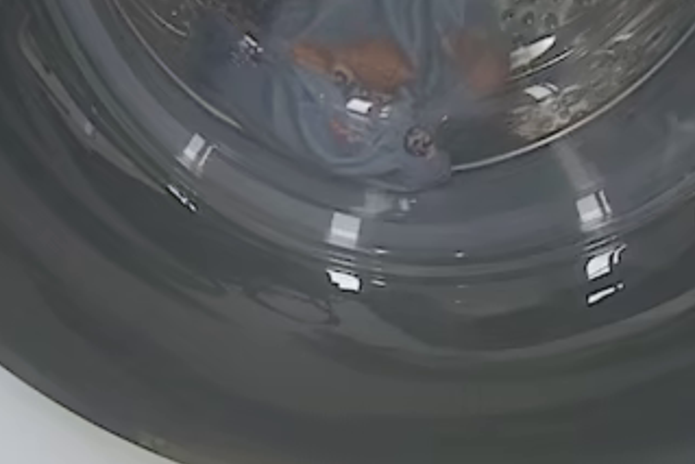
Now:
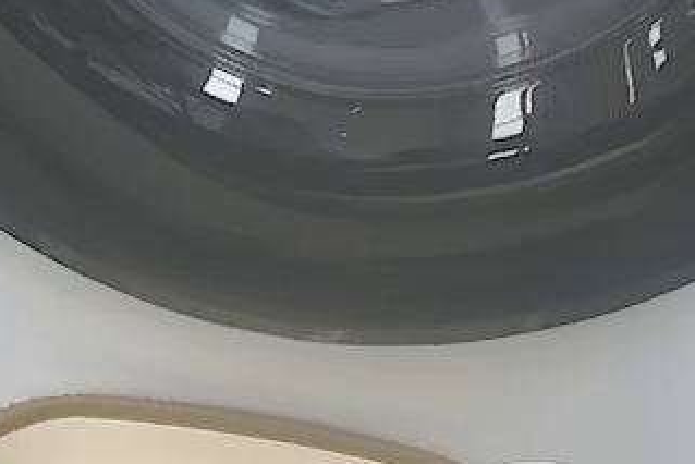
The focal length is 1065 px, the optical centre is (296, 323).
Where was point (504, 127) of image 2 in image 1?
[597, 291]
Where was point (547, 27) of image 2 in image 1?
[624, 187]
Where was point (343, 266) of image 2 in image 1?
[442, 437]
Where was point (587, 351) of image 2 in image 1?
out of view
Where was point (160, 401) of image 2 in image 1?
out of view
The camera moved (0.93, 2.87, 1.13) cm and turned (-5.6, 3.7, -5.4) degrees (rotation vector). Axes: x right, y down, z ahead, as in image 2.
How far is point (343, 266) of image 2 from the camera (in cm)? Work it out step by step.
In image 1: (442, 437)
Lens distortion: small
With the camera's turn undone = (442, 437) rotated by (5.6, -3.7, 5.4) degrees = (365, 342)
Parallax in y = 342 - 266 = 76 px
Pixels from centre = 342 - 323 = 19 px
Depth = (focal length * move down - pixels from centre * move ahead) / parallax = (1065 * 2.87 - 19 * 1.13) / 76 = (3056.55 - 21.47) / 76 = 3035.08 / 76 = 39.9 cm
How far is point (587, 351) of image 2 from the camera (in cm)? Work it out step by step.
In image 1: out of view, so can't triangulate
Depth ≈ 49.5 cm
